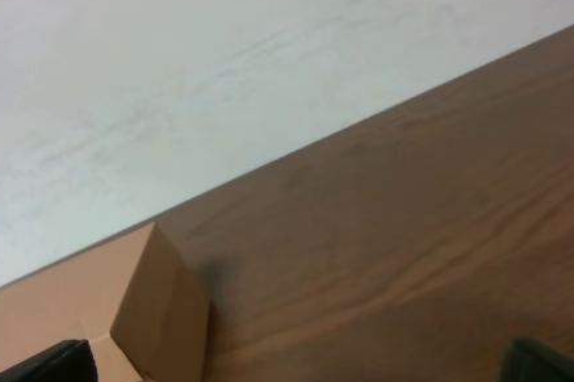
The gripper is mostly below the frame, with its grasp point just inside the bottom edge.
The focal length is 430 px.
Aligning the TCP with the box near column 118, row 297 requires a shift to the left.
Only counting the approach direction, the box near column 118, row 297 is forward of the fingertip plane by 16.4 cm.
